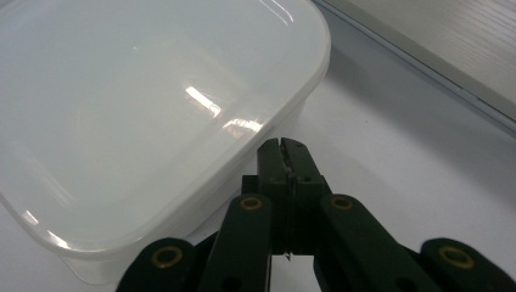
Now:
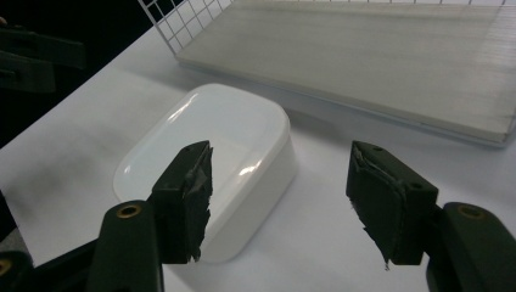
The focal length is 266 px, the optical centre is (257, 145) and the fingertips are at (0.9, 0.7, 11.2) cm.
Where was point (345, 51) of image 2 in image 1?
out of view
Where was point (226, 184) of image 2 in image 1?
[200, 141]
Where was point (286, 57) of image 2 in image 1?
out of view
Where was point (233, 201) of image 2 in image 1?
[207, 183]
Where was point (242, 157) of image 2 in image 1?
[235, 98]
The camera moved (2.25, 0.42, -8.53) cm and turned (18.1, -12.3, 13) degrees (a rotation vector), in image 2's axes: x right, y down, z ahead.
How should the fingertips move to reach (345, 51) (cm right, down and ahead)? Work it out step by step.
In image 1: out of view, so can't triangulate
Depth by eye: about 28.2 cm
Right of the camera = (x - centre x) * depth / focal length = (345 - 257) * 28.2 / 266 = 9.3 cm
Down from the camera = (y - centre y) * depth / focal length = (51 - 145) * 28.2 / 266 = -10.0 cm
Offset = (right, down, depth) - fingertips = (9.3, -10.0, 28.2) - (0.9, 0.7, 11.2) = (8.4, -10.7, 17.0) cm
Is that point where the fingertips would close? no
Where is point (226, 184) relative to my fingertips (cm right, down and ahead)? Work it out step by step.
In image 1: (200, 141)
Lens distortion: small
Corrected for the turn = (200, 141) rotated by (-18.1, 12.3, -13) degrees = (267, 233)
Parallax in y = 233 - 184 = 49 px
Pixels from centre = 233 - 145 = 88 px
Depth = (focal length * move down - pixels from centre * move ahead) / parallax = (266 * 0.42 - 88 * (-8.53)) / 49 = (111.72 - (-750.64)) / 49 = 862.36 / 49 = 17.6 cm
Right of the camera = (x - centre x) * depth / focal length = (226 - 257) * 17.6 / 266 = -2.1 cm
Down from the camera = (y - centre y) * depth / focal length = (184 - 145) * 17.6 / 266 = 2.6 cm
Offset = (right, down, depth) - fingertips = (-2.1, 2.6, 17.6) - (0.9, 0.7, 11.2) = (-3.0, 1.9, 6.4) cm
Is that point where the fingertips would close? no
